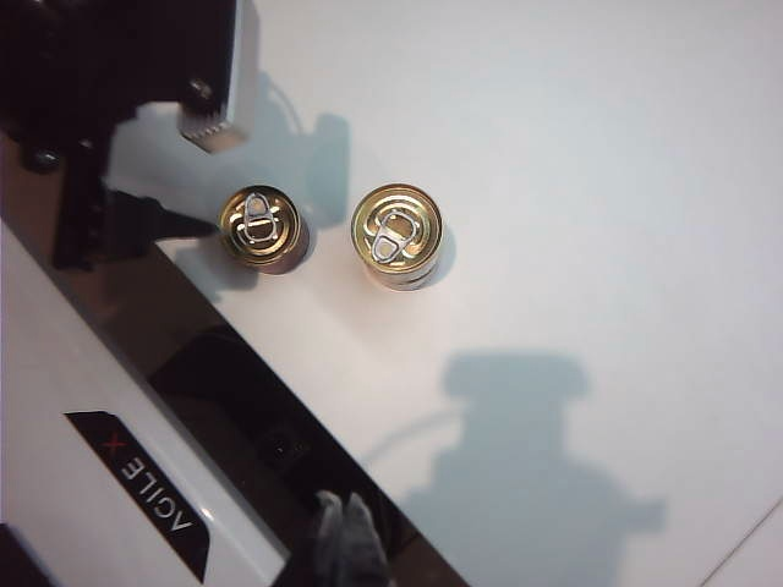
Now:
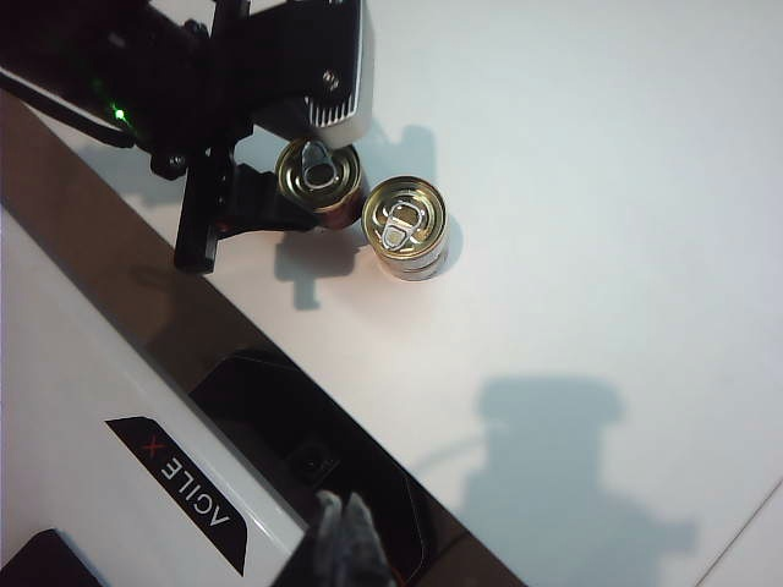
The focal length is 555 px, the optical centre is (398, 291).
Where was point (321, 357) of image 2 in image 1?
[298, 363]
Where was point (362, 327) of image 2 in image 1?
[344, 333]
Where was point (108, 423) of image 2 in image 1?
[67, 416]
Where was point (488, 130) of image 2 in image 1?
[492, 134]
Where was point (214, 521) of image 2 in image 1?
[176, 526]
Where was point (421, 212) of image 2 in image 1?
[416, 224]
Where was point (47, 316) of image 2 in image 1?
[7, 296]
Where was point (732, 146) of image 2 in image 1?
[742, 173]
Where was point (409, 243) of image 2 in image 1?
[400, 257]
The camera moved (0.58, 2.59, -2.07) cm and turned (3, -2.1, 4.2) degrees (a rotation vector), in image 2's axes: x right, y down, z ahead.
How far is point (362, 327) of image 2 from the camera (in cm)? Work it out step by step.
In image 1: (344, 333)
Lens distortion: small
Corrected for the turn = (344, 333) rotated by (-3, 2.1, -4.2) degrees = (369, 365)
Shift in y = 365 − 327 = 38 px
Pixels from centre = 365 − 291 = 74 px
Depth = (focal length × move down − pixels from centre × move ahead) ÷ shift = (555 × 2.59 − 74 × (-2.07)) ÷ 38 = (1437.45 − (-153.18)) ÷ 38 = 1590.63 ÷ 38 = 41.9 cm
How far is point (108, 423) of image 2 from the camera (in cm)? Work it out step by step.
In image 1: (67, 416)
Lens distortion: small
Corrected for the turn = (67, 416) rotated by (-3, 2.1, -4.2) degrees = (100, 467)
Shift in y = 467 − 423 = 44 px
Pixels from centre = 467 − 291 = 176 px
Depth = (focal length × move down − pixels from centre × move ahead) ÷ shift = (555 × 2.59 − 176 × (-2.07)) ÷ 44 = (1437.45 − (-364.32)) ÷ 44 = 1801.77 ÷ 44 = 40.9 cm
